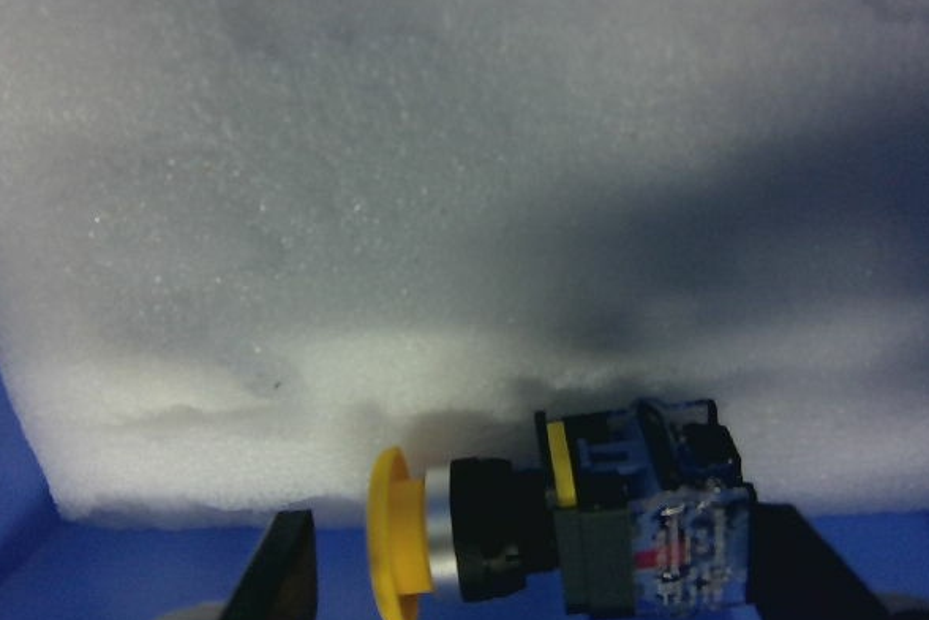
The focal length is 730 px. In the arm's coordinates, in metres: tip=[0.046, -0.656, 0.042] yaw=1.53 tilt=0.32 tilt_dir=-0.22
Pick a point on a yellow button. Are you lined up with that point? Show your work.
Yellow button: at (564, 536)
Spot straight below the gripper: (528, 526)
Offset right in the image: about 0.008 m
Offset up in the image: about 0.007 m
Image right, in the arm's axes = (cos(yaw), sin(yaw)) = (cos(1.53), sin(1.53)) = (0.041, 0.999)
Image up, in the arm's axes = (-sin(yaw), cos(yaw)) = (-0.999, 0.041)
Move = offset right * image right + offset up * image up = 0.008 * (0.041, 0.999) + 0.007 * (-0.999, 0.041) = (-0.007, 0.008) m
Target = tip + move = (0.046, -0.656) + (-0.007, 0.008) = (0.039, -0.648) m
Length of the move = sqrt((-0.007)^2 + 0.008^2) = 0.011 m
Lined up (within 0.02 m)? 0.011 < 0.02, so yes
